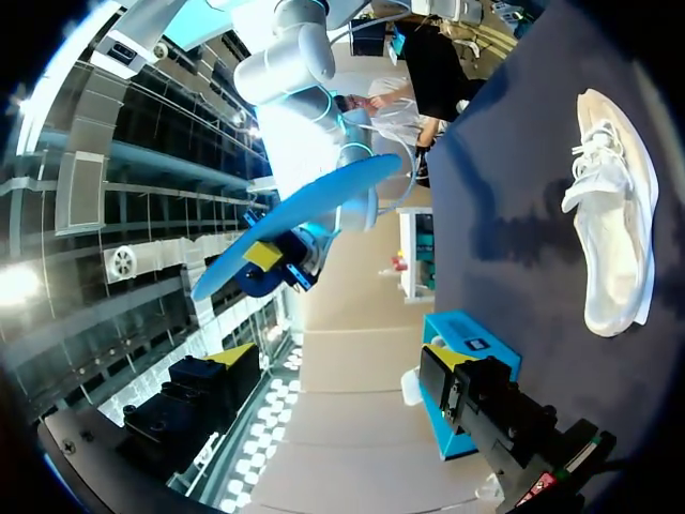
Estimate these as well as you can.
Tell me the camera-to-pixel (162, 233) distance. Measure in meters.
3.78 metres
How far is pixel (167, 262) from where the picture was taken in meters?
3.51 metres
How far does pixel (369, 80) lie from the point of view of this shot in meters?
1.84 metres
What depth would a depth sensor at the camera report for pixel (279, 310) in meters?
7.51 metres
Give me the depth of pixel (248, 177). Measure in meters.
6.35 metres
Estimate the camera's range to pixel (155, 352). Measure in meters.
3.21 metres
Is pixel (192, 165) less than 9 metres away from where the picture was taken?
Yes
